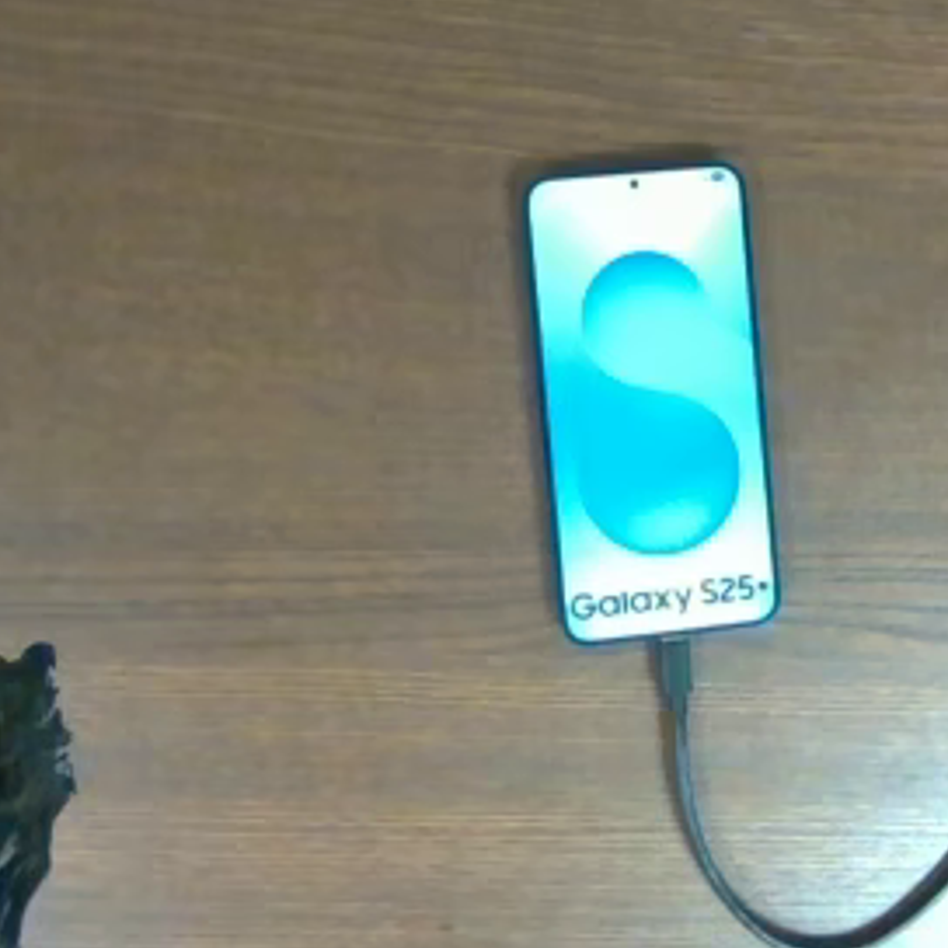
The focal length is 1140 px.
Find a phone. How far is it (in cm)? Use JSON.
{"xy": [643, 259], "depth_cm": 38.3}
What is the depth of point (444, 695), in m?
0.383
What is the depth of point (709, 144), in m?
0.394
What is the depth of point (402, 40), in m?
0.380
